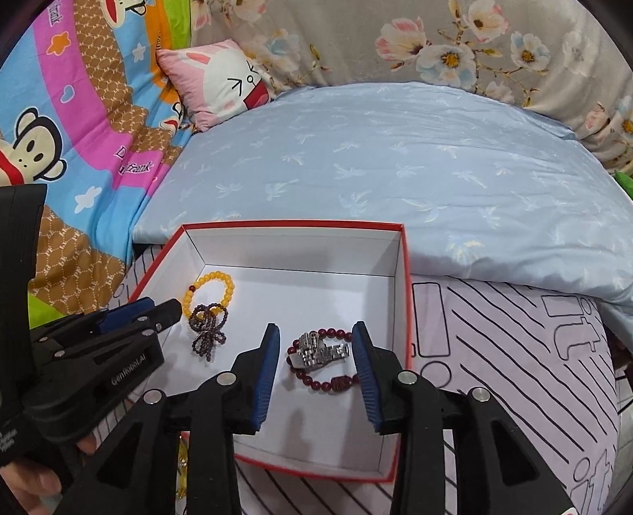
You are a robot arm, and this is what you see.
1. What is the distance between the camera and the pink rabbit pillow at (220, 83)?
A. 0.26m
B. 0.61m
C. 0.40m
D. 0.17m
B
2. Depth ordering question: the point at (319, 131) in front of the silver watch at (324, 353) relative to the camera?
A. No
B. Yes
A
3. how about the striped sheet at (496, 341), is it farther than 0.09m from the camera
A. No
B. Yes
B
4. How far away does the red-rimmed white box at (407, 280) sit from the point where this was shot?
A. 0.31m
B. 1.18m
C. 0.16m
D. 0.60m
C
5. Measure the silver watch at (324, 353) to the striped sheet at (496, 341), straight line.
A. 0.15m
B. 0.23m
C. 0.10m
A
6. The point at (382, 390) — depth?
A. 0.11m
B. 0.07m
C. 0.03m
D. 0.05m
B
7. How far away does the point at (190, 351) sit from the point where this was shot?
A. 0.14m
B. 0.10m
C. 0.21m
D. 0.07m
C
